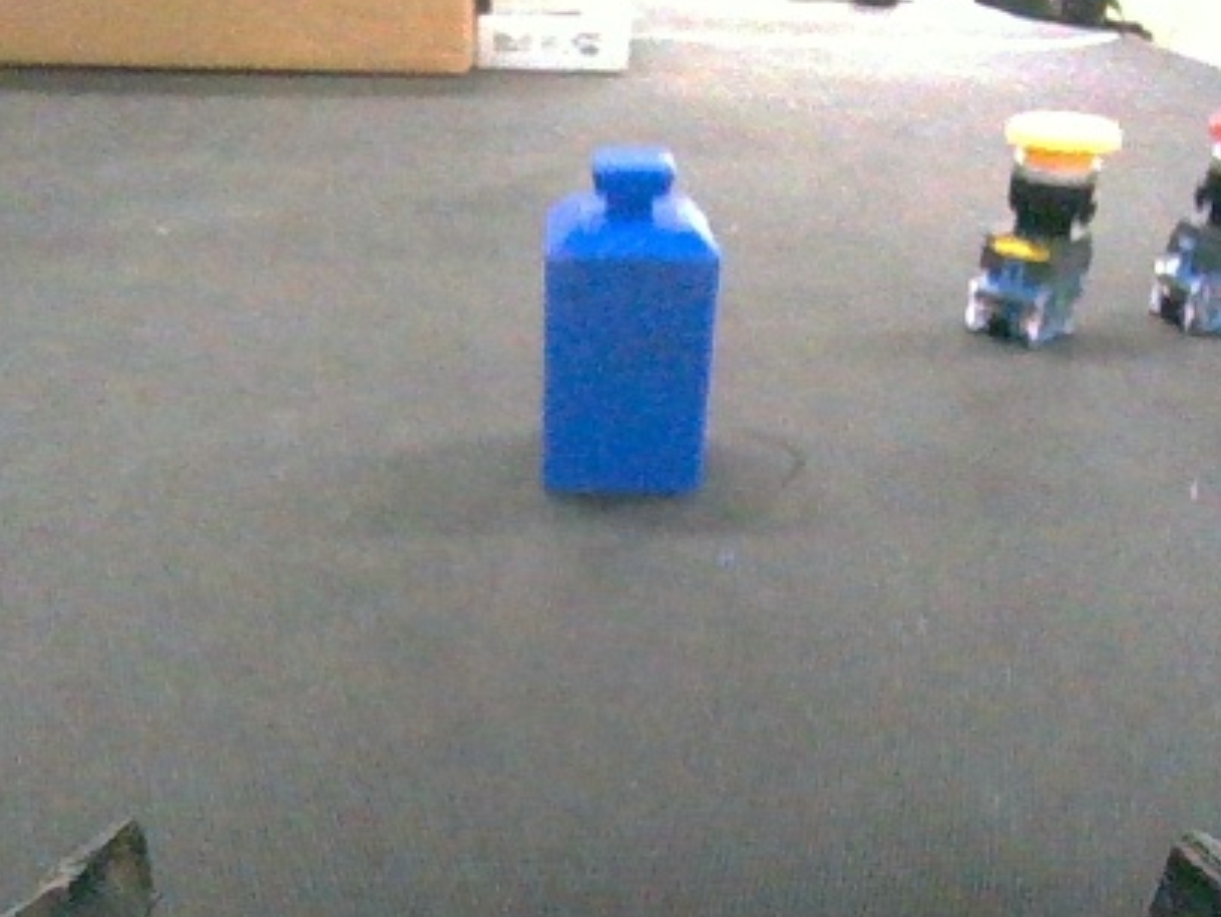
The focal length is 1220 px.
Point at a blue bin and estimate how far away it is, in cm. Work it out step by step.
Position in the image: (627, 242)
Edge pixels: (627, 494), (633, 149)
Size in pixels = sqrt((633 - 627)**2 + (494 - 149)**2) = 345 px
Physical size ~ 9.5 cm
Depth = focal length * physical size / size in pixels = 1220 * 9.5 / 345 = 33.6 cm
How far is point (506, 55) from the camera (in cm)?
112.3
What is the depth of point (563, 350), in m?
0.334
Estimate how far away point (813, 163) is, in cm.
77.7
